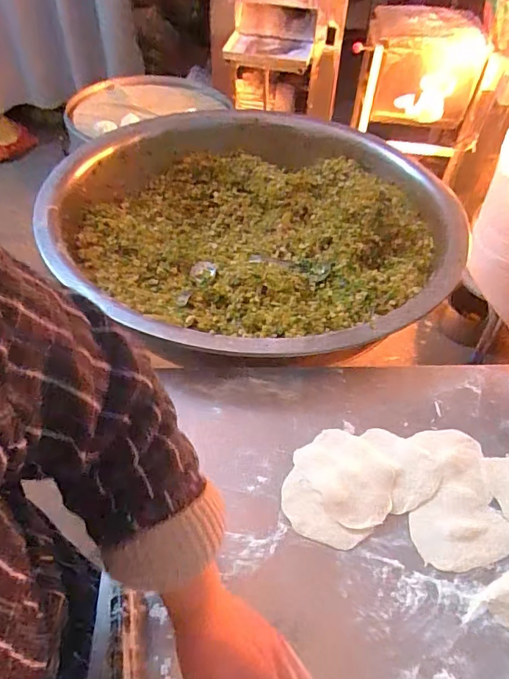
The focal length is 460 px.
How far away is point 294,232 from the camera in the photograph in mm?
967

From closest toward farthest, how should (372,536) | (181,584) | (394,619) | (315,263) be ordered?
(181,584), (394,619), (372,536), (315,263)

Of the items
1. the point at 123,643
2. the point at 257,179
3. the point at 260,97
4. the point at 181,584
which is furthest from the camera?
the point at 260,97

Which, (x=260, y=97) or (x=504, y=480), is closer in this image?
(x=504, y=480)

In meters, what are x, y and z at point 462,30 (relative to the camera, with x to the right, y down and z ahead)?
(0.881, -1.299, 2.030)

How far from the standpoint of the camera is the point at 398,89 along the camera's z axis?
216.3 cm

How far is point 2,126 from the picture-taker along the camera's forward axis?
2.434 metres

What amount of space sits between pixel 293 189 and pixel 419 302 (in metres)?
0.485

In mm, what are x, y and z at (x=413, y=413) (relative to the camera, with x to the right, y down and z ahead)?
(212, 99, 601)

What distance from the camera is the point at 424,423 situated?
0.593 m

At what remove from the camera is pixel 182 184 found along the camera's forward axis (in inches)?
41.90

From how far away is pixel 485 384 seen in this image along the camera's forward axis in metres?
0.645

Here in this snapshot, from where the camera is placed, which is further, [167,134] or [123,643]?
[167,134]

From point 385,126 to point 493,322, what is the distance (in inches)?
50.26

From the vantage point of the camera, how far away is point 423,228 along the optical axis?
89.7 cm

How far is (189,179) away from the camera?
1058 millimetres

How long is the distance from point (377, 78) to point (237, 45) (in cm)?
69.4

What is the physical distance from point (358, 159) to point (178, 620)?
99.0cm

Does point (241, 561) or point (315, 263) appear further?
point (315, 263)

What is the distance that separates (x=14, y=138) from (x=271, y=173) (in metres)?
1.975

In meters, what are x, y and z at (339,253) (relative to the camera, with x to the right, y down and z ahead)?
(0.165, -0.165, 0.899)

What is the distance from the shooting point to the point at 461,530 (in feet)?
1.628

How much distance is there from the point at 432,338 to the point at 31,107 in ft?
7.321
